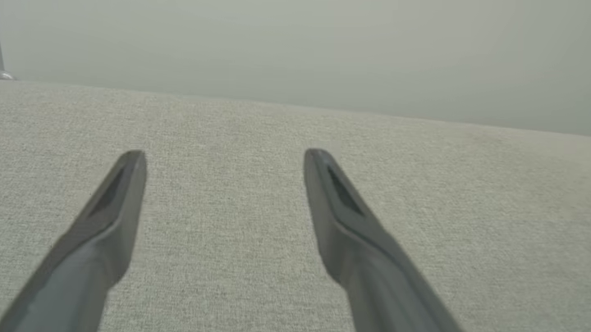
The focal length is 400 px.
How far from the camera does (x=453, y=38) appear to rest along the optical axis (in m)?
0.706

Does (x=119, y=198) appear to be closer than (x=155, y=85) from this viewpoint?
Yes

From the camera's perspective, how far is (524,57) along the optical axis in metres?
0.747

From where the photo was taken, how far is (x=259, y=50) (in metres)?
0.665

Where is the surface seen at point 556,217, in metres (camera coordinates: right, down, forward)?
(0.217, 0.042, 0.388)

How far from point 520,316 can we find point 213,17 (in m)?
0.541

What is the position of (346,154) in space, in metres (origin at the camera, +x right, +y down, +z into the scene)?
(0.047, -0.012, 0.396)

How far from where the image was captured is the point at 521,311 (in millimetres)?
289

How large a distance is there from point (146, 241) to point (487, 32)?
66.6cm

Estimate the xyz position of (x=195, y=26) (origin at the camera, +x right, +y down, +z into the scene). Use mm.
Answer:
(-160, -229, 622)

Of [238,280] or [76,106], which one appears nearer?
[238,280]

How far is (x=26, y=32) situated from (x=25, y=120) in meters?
0.370

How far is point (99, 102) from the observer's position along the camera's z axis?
1.269 feet

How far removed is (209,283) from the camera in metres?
0.242

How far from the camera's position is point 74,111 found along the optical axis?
1.178 feet

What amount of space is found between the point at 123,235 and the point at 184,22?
23.97 inches

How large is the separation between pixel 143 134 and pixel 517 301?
0.305m

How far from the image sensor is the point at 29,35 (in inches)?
22.95

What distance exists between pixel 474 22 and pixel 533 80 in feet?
0.560

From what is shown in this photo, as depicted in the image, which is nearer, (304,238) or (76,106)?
(304,238)

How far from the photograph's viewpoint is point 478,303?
285mm

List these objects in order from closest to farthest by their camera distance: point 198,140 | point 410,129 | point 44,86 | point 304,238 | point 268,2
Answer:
point 304,238 → point 198,140 → point 44,86 → point 410,129 → point 268,2

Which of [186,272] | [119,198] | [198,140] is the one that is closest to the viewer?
[119,198]
